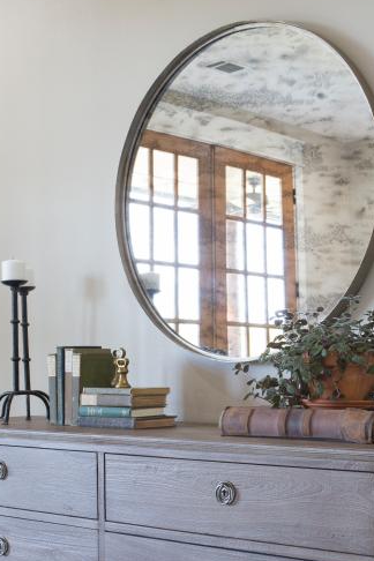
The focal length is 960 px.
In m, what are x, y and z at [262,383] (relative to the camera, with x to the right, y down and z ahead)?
(0.19, 0.25, 2.33)

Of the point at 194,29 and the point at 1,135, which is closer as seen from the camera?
the point at 194,29

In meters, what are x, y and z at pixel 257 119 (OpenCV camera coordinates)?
(0.20, -0.45, 2.70)

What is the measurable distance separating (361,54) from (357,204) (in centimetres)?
39

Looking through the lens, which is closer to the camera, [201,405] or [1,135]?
[201,405]

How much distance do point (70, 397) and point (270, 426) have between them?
2.56 feet

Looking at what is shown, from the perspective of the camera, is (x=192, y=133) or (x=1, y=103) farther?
(x=1, y=103)

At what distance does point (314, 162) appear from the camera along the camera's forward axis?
256 centimetres

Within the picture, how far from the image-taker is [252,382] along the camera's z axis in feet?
8.48

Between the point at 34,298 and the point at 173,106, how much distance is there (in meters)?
0.85

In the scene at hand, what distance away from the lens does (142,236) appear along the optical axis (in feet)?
9.69

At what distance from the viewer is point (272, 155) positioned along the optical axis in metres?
2.65

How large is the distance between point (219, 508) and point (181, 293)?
894 mm

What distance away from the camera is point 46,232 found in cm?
328

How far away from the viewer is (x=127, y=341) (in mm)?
2997

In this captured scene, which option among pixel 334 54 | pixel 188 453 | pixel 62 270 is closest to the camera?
pixel 188 453

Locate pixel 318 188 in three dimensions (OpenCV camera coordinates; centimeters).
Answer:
(35, -24, 254)

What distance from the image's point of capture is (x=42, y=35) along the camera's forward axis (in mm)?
3363

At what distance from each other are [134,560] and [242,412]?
0.45 meters

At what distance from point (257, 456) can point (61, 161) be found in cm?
157

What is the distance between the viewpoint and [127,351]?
2.98 m

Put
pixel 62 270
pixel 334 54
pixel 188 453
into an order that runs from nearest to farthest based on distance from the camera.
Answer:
pixel 188 453, pixel 334 54, pixel 62 270

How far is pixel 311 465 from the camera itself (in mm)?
1920
